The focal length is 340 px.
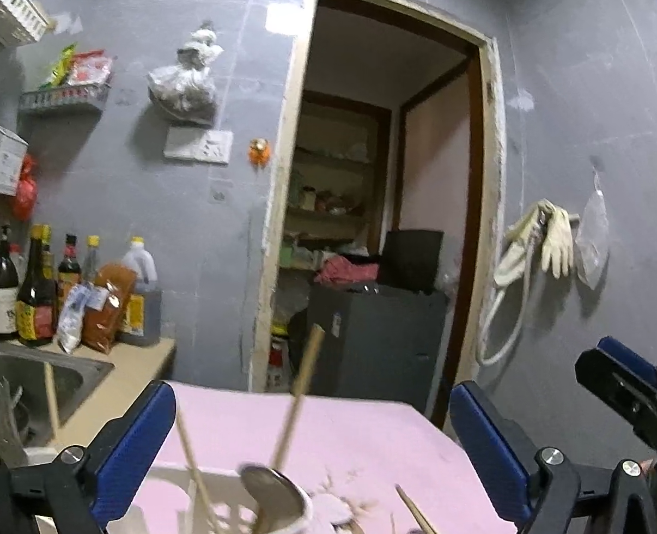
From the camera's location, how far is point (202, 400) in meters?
0.474

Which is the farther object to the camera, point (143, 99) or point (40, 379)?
point (143, 99)

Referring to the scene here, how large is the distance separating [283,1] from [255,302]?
926 mm

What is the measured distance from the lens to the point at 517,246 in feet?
3.059

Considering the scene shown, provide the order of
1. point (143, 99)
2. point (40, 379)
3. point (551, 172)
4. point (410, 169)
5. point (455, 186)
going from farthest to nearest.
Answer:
1. point (410, 169)
2. point (455, 186)
3. point (551, 172)
4. point (143, 99)
5. point (40, 379)

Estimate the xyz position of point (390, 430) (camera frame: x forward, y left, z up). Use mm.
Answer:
(480, -101, -257)

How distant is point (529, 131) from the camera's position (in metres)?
0.985

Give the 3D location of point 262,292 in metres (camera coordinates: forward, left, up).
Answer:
(0.846, 0.170, -0.066)

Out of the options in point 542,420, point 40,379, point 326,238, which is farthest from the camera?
point 326,238

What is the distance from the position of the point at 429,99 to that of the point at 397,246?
91.9cm

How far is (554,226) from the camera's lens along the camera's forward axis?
2.647 feet

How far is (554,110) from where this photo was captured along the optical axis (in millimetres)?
855

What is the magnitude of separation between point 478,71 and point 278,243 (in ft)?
3.411

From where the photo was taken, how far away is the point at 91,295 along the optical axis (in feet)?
1.960

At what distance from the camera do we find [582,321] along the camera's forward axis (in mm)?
742

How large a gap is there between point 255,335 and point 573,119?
3.894 ft

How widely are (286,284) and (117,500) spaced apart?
2.080 m

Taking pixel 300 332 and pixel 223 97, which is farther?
pixel 300 332

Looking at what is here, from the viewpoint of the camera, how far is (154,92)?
25.27 inches

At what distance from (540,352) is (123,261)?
3.938ft

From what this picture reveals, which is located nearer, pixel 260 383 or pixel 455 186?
pixel 260 383

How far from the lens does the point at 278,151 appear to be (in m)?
0.831

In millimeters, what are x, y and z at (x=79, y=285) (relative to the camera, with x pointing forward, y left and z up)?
(604, 560, -32)
